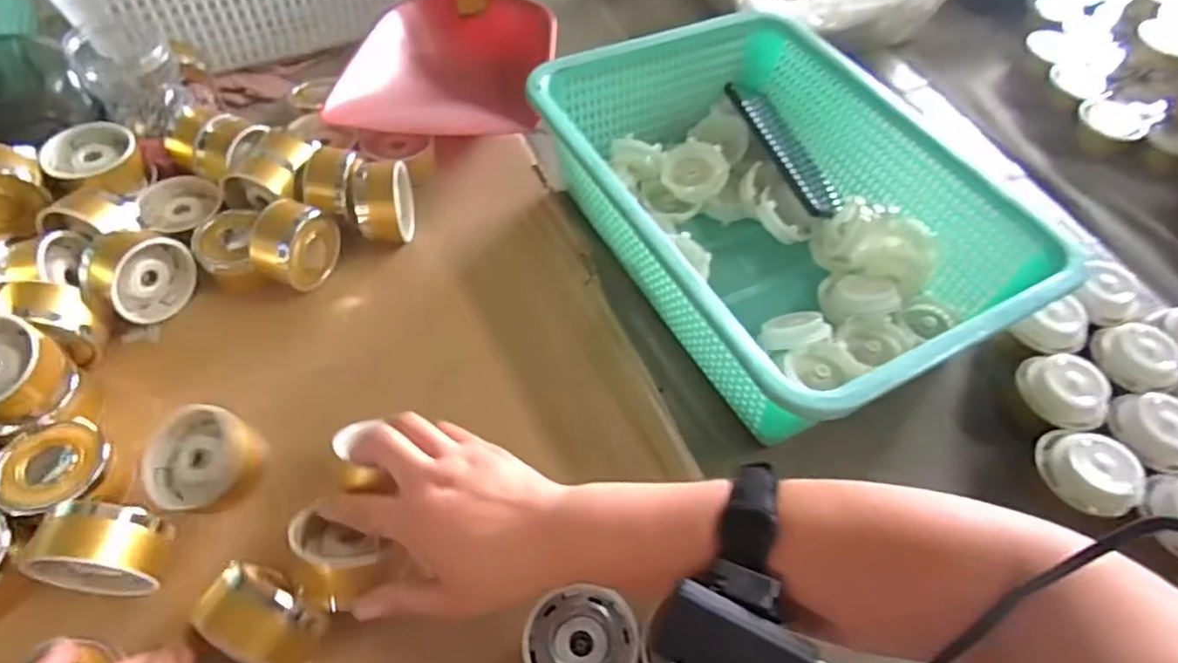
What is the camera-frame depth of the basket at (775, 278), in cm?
55.5
